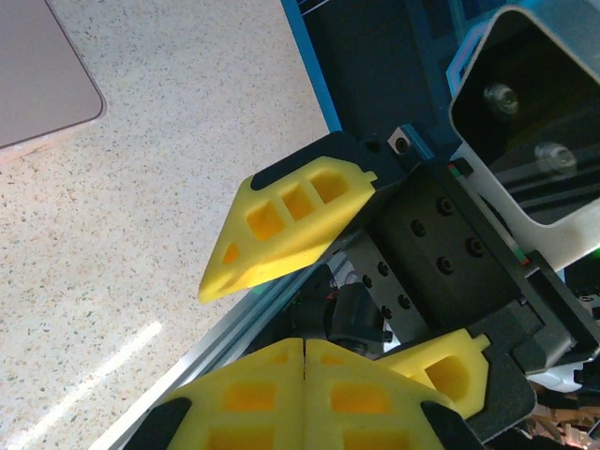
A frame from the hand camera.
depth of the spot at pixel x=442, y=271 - 5.2 inches.
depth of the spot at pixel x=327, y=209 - 4.6 inches.
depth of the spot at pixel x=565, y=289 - 4.5 inches.
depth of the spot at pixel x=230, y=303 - 17.5 inches.
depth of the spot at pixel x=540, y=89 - 3.0 inches.
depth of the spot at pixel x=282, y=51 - 22.7 inches.
